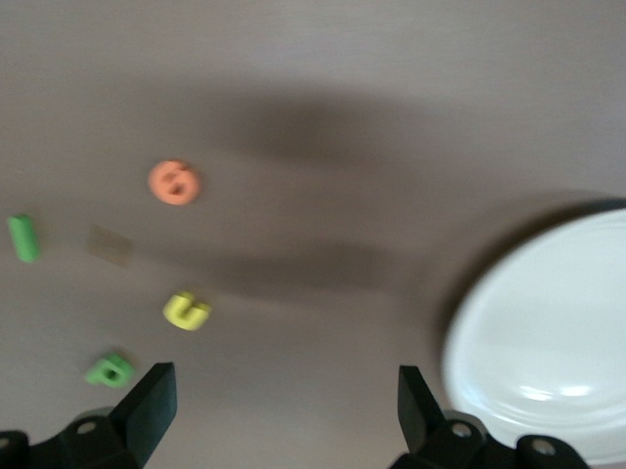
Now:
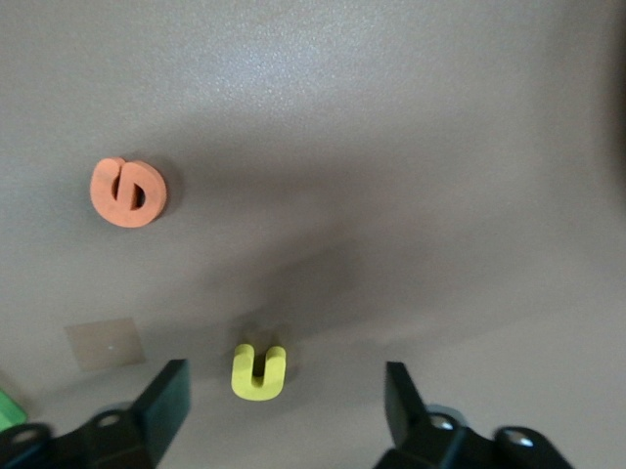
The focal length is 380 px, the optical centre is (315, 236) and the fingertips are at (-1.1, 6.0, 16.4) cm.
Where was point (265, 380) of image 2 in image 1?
[188, 317]
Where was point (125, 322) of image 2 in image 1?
[128, 241]
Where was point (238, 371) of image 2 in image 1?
[172, 304]
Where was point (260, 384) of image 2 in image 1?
[184, 318]
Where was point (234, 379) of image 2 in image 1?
[166, 307]
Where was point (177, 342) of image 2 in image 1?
[147, 273]
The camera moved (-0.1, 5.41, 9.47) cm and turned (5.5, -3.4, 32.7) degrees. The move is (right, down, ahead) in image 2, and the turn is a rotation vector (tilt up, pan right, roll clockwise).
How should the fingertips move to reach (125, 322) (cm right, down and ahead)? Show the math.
Match in image 1: (128, 241)
Lens distortion: small
Corrected for the turn = (128, 241) rotated by (-5.5, 3.4, -32.7) degrees = (193, 369)
Disparity in x = 193 - 125 = 68 px
Pixels from centre = 193 - 315 = -122 px
Depth = (focal length * move right - pixels from centre * move ahead) / disparity = (380 * (-0.1) - (-122) * 9.47) / 68 = (-38 - (-1155.34)) / 68 = 1117.34 / 68 = 16.4 cm
Right of the camera = (x - centre x) * depth / focal length = (125 - 315) * 16.4 / 380 = -8.2 cm
Down from the camera = (y - centre y) * depth / focal length = (322 - 236) * 16.4 / 380 = 3.7 cm
Offset = (right, down, depth) - fingertips = (-8.2, 3.7, 16.4) - (-1.1, 6.0, 16.4) = (-7.1, -2.3, 0.0) cm
Between the fingers? no
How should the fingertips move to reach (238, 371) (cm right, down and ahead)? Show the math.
Match in image 1: (172, 304)
Lens distortion: small
Corrected for the turn = (172, 304) rotated by (-5.5, 3.4, -32.7) degrees = (262, 401)
Disparity in y = 401 - 371 = 30 px
Pixels from centre = 401 - 236 = 165 px
Depth = (focal length * move down - pixels from centre * move ahead) / disparity = (380 * 5.41 - 165 * 9.47) / 30 = (2055.8 - 1562.55) / 30 = 493.25 / 30 = 16.4 cm
Right of the camera = (x - centre x) * depth / focal length = (238 - 315) * 16.4 / 380 = -3.3 cm
Down from the camera = (y - centre y) * depth / focal length = (371 - 236) * 16.4 / 380 = 5.8 cm
Offset = (right, down, depth) - fingertips = (-3.3, 5.8, 16.4) - (-1.1, 6.0, 16.4) = (-2.2, -0.2, 0.0) cm
Between the fingers? maybe
